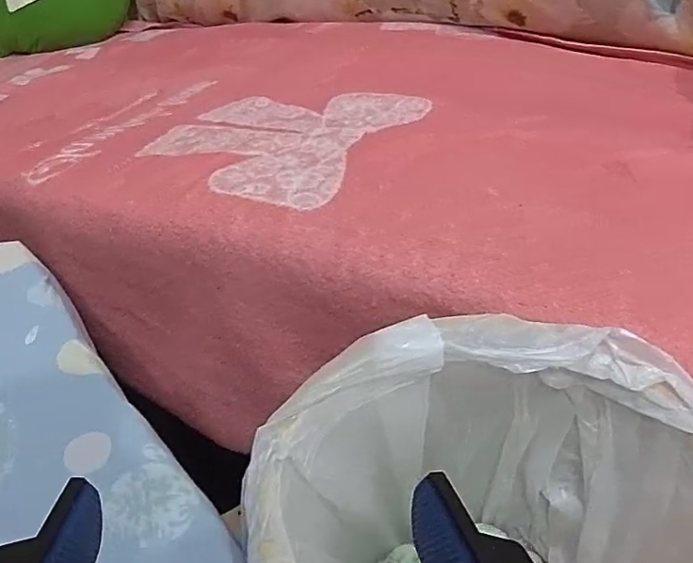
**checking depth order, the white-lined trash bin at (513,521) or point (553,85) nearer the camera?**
Between the white-lined trash bin at (513,521) and point (553,85), the lens is nearest to the white-lined trash bin at (513,521).

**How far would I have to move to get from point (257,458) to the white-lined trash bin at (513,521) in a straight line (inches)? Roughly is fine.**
The real-world distance between point (257,458) and the white-lined trash bin at (513,521) is approximately 9 in.

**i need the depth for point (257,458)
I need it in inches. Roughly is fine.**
Relative to the camera, point (257,458) sits at a depth of 10 in.

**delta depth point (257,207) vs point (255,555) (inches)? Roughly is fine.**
Compared with point (255,555), point (257,207) is farther from the lens by 8 in.

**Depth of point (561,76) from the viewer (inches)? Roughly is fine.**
Looking through the camera, point (561,76) is about 27 in away.

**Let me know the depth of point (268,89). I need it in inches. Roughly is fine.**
The estimated depth of point (268,89) from the camera is 26 in.

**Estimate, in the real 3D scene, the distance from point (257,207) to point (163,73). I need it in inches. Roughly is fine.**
The actual distance between point (257,207) and point (163,73) is close to 19 in.

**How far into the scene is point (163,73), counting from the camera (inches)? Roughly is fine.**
In camera coordinates, point (163,73) has a depth of 31 in.

